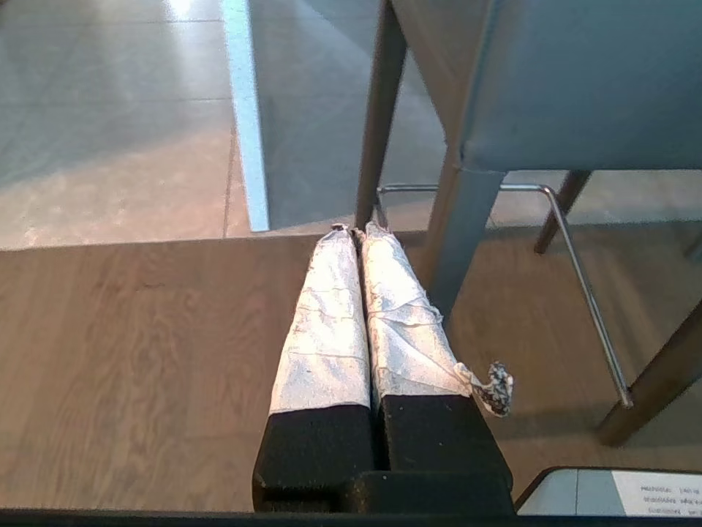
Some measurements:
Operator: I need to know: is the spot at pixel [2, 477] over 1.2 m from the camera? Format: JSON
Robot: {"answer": false}
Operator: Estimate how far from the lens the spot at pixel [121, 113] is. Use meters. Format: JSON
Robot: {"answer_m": 1.280}
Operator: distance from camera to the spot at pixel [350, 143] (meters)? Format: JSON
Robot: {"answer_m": 1.255}
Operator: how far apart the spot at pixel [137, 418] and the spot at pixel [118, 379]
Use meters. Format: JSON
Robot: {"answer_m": 0.081}
